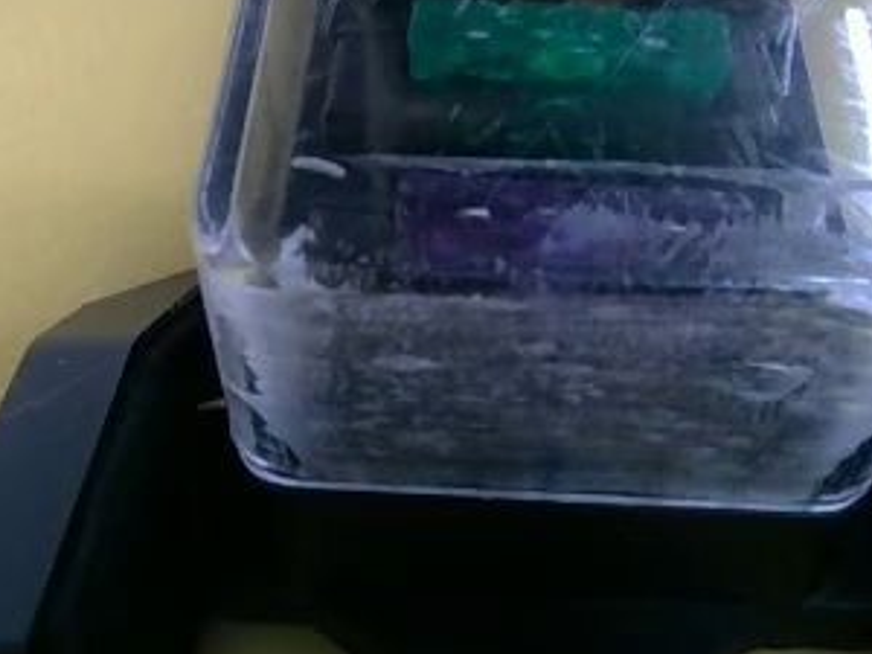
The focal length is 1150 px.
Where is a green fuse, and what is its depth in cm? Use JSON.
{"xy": [460, 39], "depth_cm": 6.5}
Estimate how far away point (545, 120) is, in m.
0.061
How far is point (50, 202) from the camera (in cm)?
10.7
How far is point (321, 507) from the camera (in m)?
0.068
